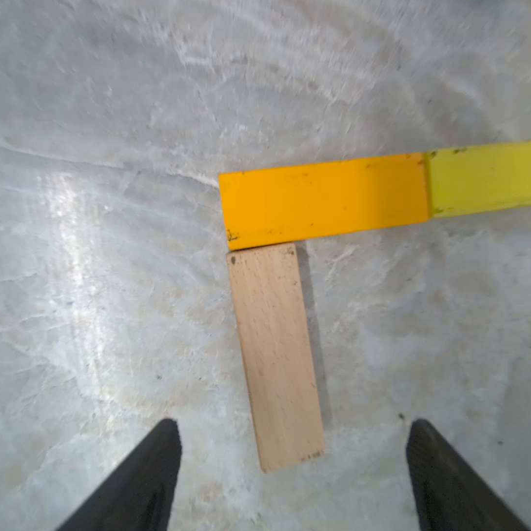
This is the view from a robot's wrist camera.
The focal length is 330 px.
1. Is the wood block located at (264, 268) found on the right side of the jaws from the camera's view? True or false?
False.
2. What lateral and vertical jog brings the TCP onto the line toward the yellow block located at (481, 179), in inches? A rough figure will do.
Right 3 inches, up 2 inches.
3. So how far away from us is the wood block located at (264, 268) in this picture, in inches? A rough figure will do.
Roughly 5 inches.
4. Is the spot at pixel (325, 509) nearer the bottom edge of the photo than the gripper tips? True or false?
True.
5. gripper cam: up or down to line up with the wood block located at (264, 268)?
Up.
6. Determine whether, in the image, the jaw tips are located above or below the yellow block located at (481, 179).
Below.
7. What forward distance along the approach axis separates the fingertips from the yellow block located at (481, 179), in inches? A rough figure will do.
Roughly 3 inches.
